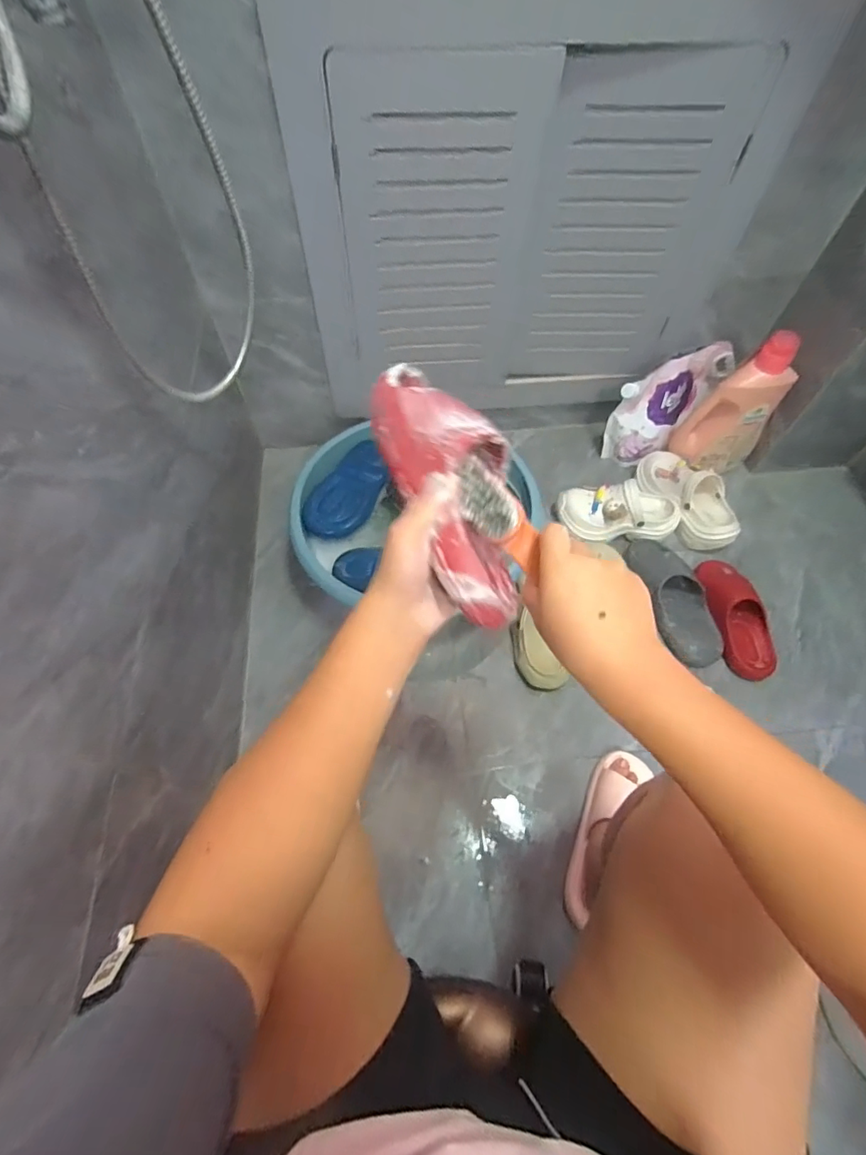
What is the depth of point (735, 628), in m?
0.917
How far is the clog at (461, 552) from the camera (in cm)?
39.4
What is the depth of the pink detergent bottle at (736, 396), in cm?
104.5
